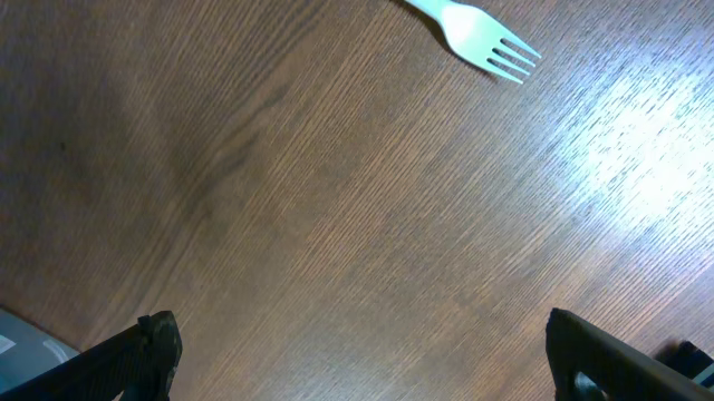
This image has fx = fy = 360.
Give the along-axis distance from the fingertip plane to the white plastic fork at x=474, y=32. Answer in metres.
0.152
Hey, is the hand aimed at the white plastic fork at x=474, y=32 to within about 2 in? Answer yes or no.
no
